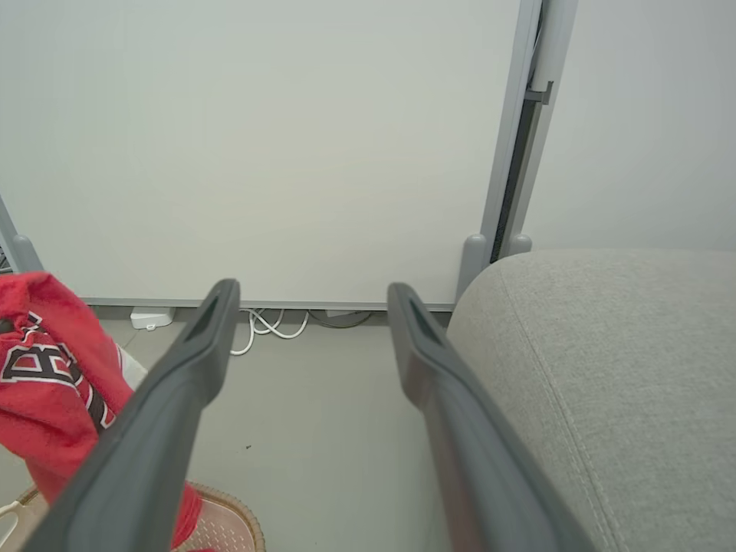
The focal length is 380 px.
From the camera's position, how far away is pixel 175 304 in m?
0.801

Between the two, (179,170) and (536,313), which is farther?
(179,170)

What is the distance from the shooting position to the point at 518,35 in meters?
0.558

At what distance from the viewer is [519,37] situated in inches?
22.02

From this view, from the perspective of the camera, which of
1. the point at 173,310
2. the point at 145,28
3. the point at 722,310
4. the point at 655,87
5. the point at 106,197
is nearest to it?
the point at 722,310

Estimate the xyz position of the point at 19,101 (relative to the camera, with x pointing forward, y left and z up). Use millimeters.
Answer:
(562, 612, 310)

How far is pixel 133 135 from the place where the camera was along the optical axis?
60.4 centimetres

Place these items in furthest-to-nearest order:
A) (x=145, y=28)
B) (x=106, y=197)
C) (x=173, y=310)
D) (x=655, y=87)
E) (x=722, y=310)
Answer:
(x=173, y=310), (x=106, y=197), (x=655, y=87), (x=145, y=28), (x=722, y=310)

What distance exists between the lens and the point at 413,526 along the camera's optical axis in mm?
509

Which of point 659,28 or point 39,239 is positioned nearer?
point 659,28

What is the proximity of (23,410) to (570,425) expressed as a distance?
340mm

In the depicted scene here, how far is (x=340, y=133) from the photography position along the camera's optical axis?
0.619m

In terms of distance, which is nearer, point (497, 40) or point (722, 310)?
point (722, 310)

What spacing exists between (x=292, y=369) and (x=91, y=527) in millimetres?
720

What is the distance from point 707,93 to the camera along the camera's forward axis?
1.959ft

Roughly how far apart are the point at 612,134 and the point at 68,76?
35.23 inches

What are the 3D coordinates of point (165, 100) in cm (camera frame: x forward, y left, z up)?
(57.6, 33.5, 29.5)

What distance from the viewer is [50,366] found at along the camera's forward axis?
0.663ft

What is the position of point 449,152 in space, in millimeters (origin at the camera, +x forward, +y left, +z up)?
(644, -134, 207)

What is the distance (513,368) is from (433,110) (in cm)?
43.9

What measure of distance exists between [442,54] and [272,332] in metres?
0.621

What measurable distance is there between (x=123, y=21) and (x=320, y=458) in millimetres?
748

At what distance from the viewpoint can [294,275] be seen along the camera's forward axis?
2.516ft
